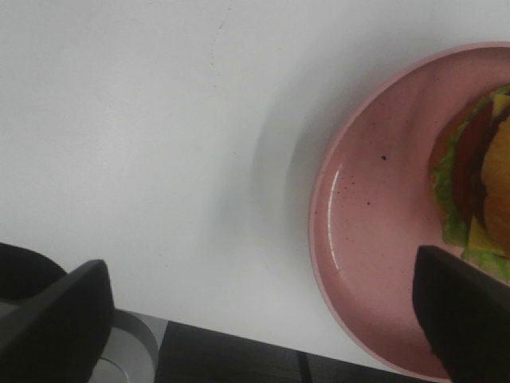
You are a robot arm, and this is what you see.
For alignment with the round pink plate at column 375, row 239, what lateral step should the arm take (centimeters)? Right 7.9 cm
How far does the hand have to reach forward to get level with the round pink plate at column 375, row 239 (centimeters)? 12.1 cm
